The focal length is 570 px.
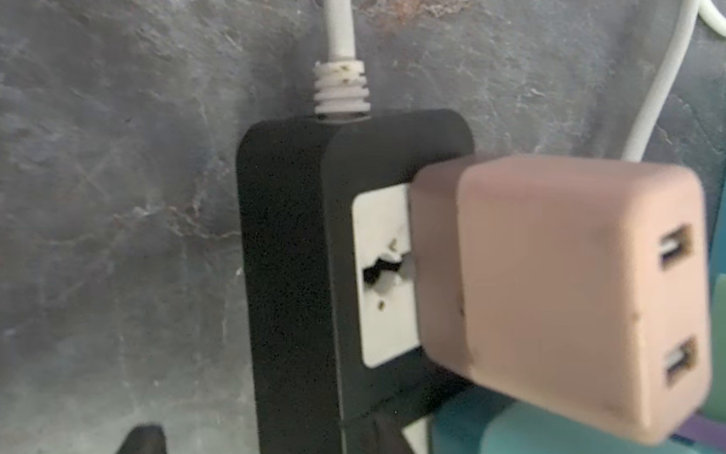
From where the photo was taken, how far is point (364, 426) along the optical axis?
128mm

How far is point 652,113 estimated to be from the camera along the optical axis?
25.3 centimetres

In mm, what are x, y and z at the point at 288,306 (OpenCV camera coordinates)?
(-17, 15, 129)

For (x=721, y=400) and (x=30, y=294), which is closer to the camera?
(x=30, y=294)

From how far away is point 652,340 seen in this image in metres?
0.107

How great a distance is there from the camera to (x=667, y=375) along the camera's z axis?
11.6 cm

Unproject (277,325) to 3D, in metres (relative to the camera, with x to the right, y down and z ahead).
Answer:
(-0.020, 0.020, 0.133)

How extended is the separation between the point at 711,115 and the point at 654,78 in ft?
0.292

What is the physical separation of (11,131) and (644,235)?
0.365 ft

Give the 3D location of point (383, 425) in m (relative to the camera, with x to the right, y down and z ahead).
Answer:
(0.002, 0.029, 0.100)

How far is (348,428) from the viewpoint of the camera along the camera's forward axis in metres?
0.125

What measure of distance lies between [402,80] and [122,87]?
3.37 inches

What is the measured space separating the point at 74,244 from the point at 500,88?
0.148 m

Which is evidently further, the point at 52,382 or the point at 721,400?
the point at 721,400

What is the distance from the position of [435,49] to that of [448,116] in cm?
4.9

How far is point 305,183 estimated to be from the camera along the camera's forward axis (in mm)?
117

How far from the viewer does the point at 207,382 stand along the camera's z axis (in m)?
0.136

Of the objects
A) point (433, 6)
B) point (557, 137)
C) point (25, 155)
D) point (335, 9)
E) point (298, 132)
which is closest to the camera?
point (25, 155)

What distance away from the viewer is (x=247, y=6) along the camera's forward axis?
0.427 ft

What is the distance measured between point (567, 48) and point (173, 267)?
17.4cm

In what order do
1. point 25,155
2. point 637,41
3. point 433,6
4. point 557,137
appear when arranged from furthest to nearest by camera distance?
point 637,41
point 557,137
point 433,6
point 25,155

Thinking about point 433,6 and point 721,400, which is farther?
point 721,400

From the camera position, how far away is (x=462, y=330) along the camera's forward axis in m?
0.126
